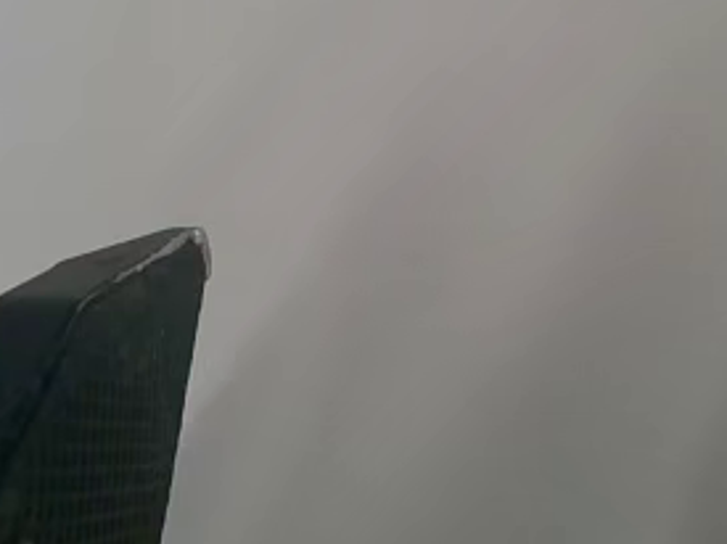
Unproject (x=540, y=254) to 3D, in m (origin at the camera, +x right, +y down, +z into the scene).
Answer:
(0.027, -0.003, 0.156)

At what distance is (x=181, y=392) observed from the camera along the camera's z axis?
0.097 meters

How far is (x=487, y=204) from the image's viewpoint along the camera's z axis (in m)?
0.162

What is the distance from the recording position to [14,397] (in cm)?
6.9

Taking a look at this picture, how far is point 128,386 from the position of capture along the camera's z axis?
8.3cm

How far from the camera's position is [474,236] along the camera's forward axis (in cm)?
16.0

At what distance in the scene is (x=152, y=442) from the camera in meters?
0.088

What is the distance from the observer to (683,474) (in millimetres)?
131

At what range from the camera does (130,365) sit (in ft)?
0.275

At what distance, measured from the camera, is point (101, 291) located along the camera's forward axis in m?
0.080
